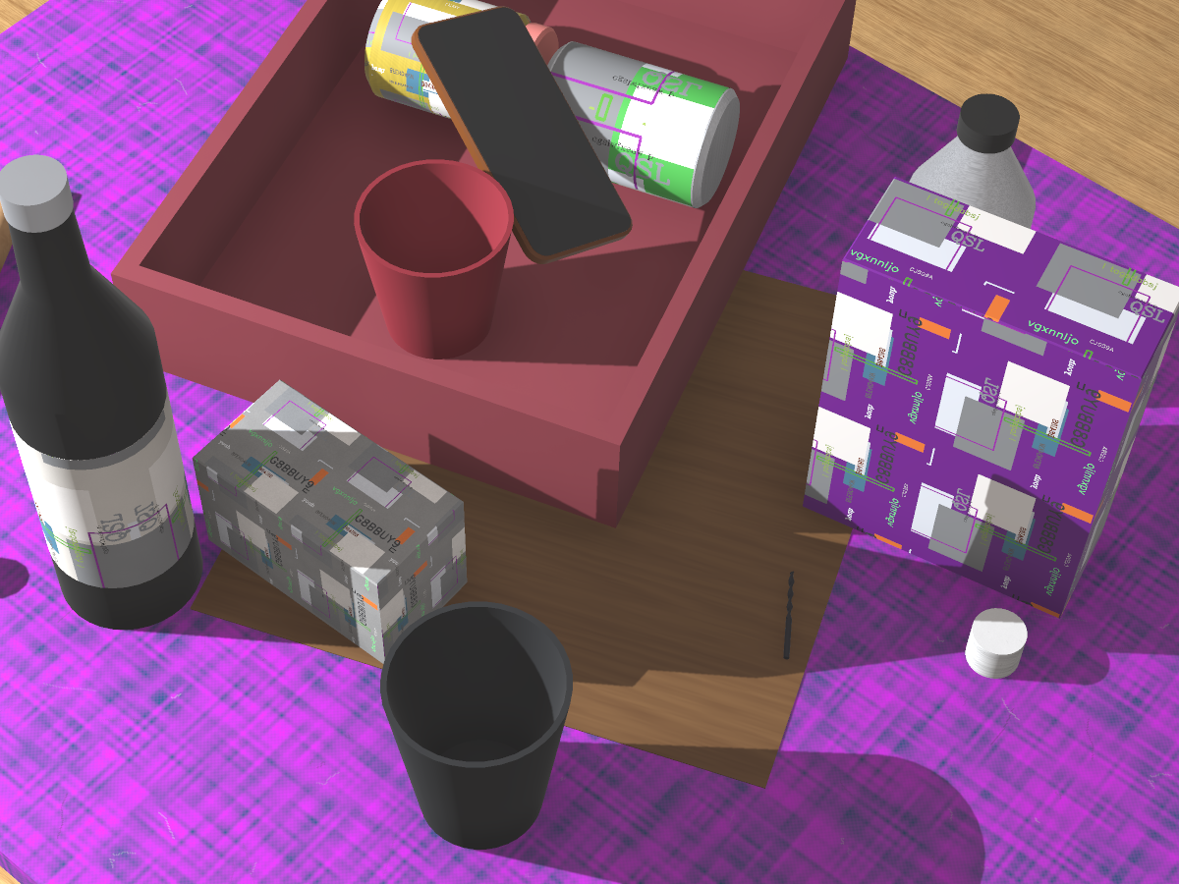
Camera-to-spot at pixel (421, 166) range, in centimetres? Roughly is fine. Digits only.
128
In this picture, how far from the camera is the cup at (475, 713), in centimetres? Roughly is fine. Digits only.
114
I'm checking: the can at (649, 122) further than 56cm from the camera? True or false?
True
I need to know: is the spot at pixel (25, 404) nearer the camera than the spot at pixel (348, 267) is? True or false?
True
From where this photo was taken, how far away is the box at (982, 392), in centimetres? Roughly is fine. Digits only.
110
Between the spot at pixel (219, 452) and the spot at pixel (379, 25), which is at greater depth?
spot at pixel (379, 25)
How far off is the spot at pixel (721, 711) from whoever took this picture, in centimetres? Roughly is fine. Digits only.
117
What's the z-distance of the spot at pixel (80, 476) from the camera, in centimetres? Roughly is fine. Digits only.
108
